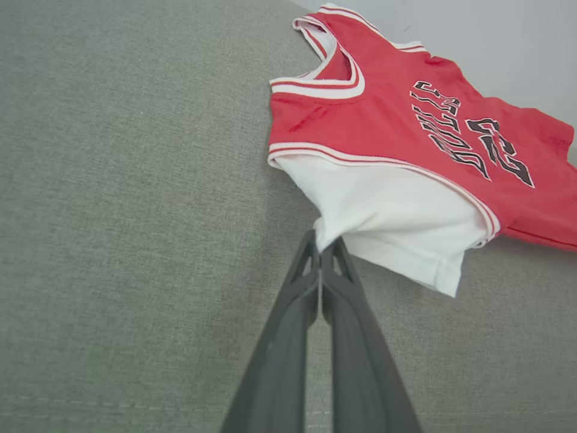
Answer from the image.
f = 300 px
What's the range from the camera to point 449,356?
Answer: It's roughly 16.7 centimetres from the lens.
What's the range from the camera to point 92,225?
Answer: It's roughly 14.0 centimetres from the lens.
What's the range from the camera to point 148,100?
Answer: It's roughly 18.0 centimetres from the lens.
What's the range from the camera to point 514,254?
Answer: It's roughly 21.9 centimetres from the lens.
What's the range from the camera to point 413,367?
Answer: It's roughly 15.7 centimetres from the lens.
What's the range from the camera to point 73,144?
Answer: It's roughly 15.4 centimetres from the lens.
